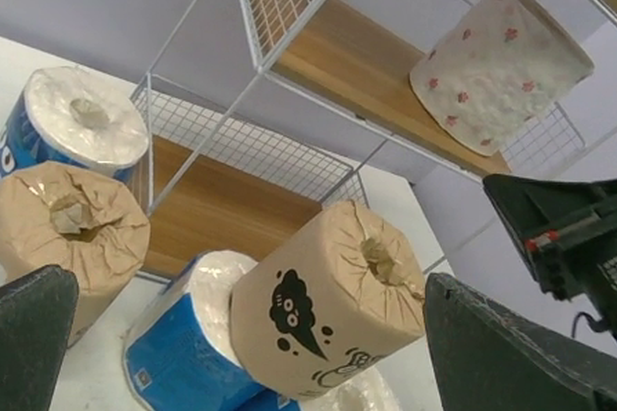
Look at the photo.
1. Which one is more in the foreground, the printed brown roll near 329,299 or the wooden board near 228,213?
the printed brown roll
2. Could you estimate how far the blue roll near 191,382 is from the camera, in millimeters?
442 millimeters
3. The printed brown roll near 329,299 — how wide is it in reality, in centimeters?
9.9 centimeters
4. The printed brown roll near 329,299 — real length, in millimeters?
143 millimeters
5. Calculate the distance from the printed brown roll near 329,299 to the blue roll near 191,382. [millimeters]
142 millimeters
